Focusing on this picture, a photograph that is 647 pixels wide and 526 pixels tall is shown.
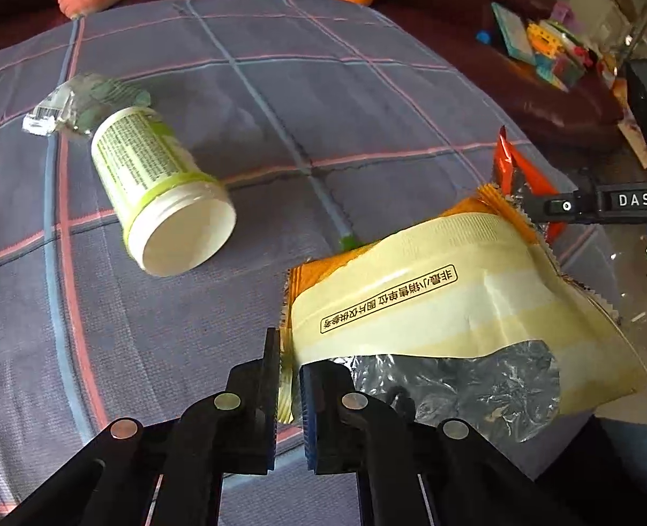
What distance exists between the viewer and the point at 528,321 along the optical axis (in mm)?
81

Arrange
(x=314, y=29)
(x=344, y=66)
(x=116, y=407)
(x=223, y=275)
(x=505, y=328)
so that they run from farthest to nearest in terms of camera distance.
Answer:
(x=314, y=29)
(x=344, y=66)
(x=223, y=275)
(x=116, y=407)
(x=505, y=328)

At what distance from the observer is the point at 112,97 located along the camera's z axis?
0.181m

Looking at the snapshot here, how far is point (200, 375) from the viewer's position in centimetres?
14.3

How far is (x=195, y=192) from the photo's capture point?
13.1 centimetres

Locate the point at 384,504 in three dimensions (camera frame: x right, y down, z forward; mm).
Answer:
(12, 43, 47)

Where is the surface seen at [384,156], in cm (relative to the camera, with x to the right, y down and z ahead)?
(5.2, -8.7, 26.1)

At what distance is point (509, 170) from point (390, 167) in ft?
0.318

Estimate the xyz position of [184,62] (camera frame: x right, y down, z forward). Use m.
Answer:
(-0.133, -0.200, 0.262)

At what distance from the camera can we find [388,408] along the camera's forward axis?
7.5cm

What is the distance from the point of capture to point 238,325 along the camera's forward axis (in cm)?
16.1

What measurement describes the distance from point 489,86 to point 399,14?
14.79 inches

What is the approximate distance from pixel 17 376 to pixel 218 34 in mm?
394

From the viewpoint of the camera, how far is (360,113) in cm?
28.4

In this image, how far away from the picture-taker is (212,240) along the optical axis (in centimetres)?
16.1

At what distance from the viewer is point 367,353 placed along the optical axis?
0.092 m

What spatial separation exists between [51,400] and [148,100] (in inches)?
9.07

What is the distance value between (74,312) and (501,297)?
0.613 ft

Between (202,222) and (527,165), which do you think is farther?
(527,165)

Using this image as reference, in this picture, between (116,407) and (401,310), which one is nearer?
(401,310)

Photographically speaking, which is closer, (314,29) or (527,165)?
(527,165)

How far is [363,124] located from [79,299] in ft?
0.850

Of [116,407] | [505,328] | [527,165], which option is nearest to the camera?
[505,328]
